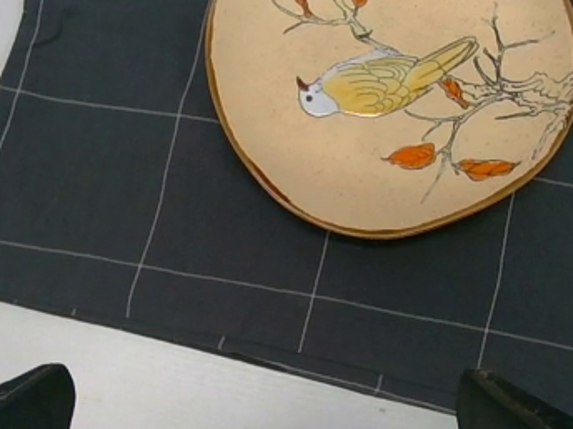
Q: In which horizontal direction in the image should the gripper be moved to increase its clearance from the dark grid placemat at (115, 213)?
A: right
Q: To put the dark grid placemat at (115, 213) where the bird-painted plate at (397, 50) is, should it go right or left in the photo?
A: right
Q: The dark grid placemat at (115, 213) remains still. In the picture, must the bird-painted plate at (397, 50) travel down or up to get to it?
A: down
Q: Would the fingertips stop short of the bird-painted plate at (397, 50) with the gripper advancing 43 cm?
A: No
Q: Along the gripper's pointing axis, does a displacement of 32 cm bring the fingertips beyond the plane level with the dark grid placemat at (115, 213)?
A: Yes
